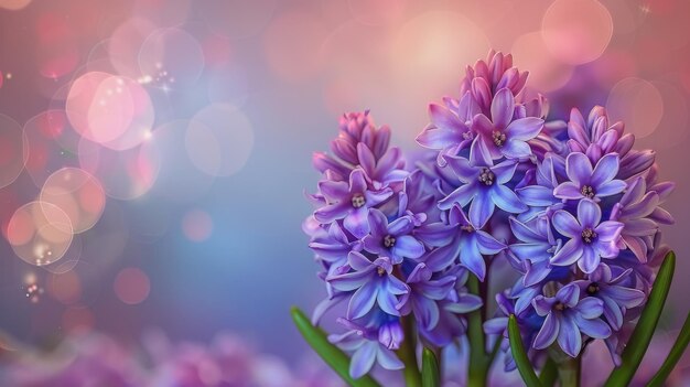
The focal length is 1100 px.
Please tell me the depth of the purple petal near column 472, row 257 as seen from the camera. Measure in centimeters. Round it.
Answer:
48 cm.
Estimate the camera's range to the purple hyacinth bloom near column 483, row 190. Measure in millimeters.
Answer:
480 mm.
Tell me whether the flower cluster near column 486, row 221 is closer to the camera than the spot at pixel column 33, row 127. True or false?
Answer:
True.
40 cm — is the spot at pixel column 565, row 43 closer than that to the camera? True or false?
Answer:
False.
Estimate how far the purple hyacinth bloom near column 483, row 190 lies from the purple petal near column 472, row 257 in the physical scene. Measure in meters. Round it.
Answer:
0.03 m.
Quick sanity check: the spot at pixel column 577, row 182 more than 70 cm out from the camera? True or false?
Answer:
False.
